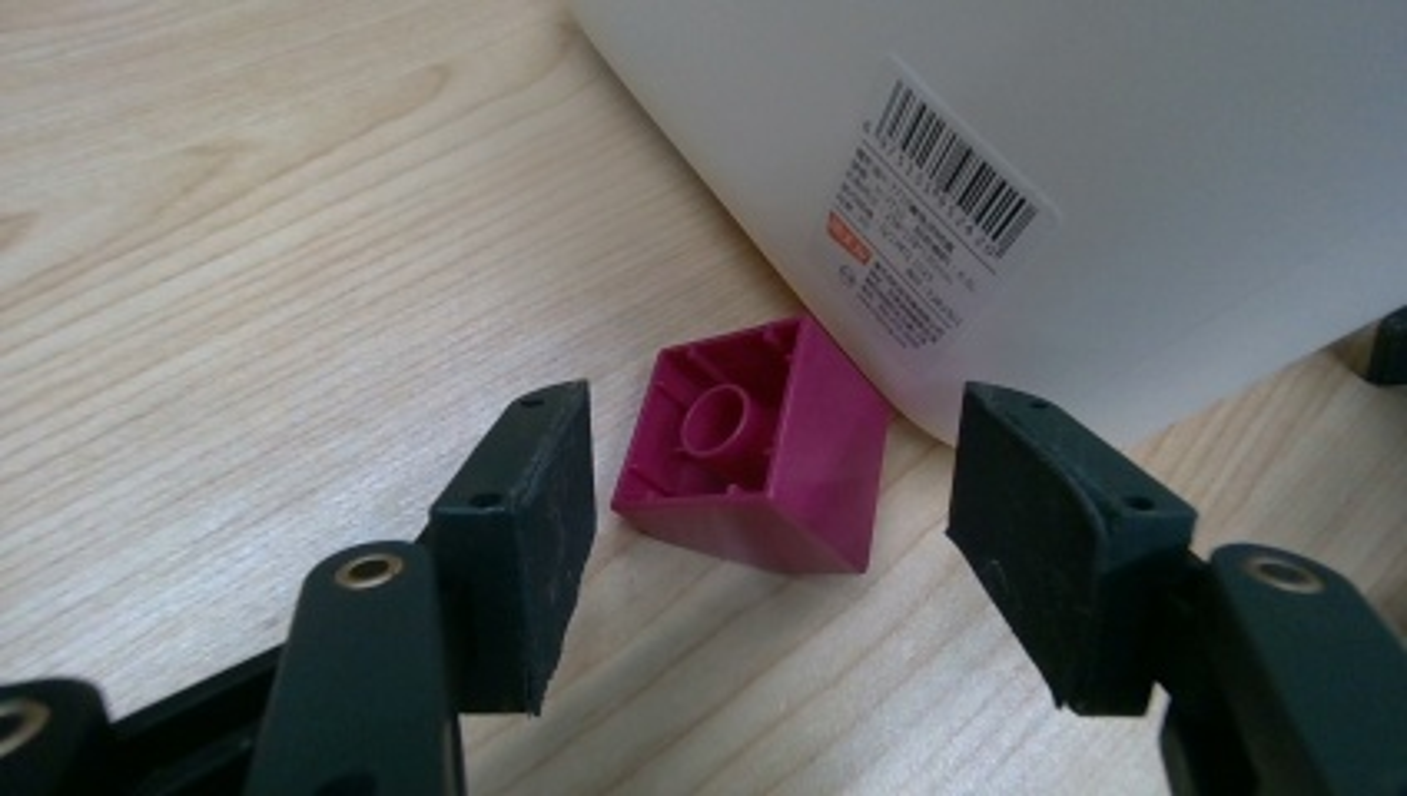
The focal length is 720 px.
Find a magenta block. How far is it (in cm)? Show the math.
Location: (731, 406)
Endpoints: (644, 406), (882, 469)
Size in the image = √((882 - 644)² + (469 - 406)²) = 246 px
Real size ≈ 4.1 cm
Depth = focal length · real size / size in the image = 720 · 4.1 / 246 = 12.0 cm
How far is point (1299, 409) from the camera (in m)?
0.162
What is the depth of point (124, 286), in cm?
12.7
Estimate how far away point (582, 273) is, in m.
0.144
